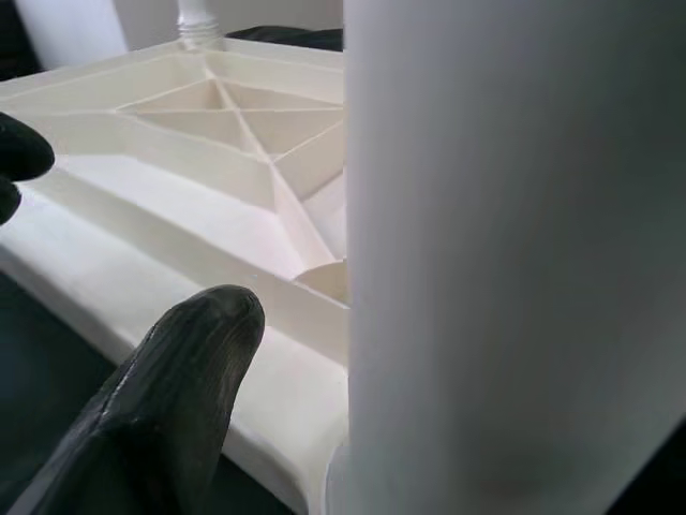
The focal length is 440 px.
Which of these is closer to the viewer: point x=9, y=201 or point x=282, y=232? Point x=9, y=201 is closer to the camera.
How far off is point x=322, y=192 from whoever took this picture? I'd say 26.1 cm.
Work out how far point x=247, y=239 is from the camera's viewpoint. 21.8 cm.
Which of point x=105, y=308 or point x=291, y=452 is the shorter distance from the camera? Point x=291, y=452 is nearer.
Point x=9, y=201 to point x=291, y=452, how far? Estimated: 10.3 cm.
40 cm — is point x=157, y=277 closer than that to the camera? Yes.
